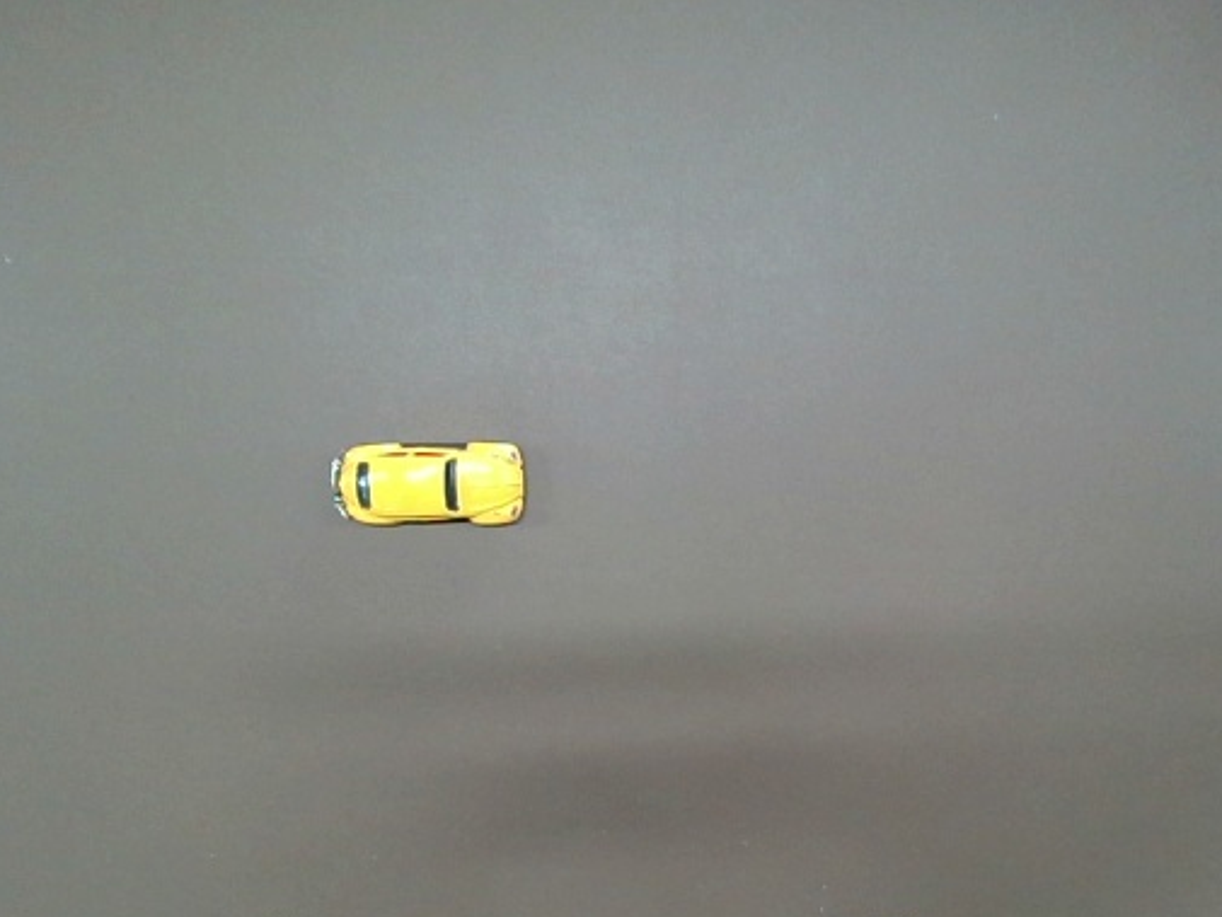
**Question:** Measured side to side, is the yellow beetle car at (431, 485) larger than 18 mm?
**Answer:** yes

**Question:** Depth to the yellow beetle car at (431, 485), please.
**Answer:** about 529 mm

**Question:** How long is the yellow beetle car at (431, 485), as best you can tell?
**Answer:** about 109 mm

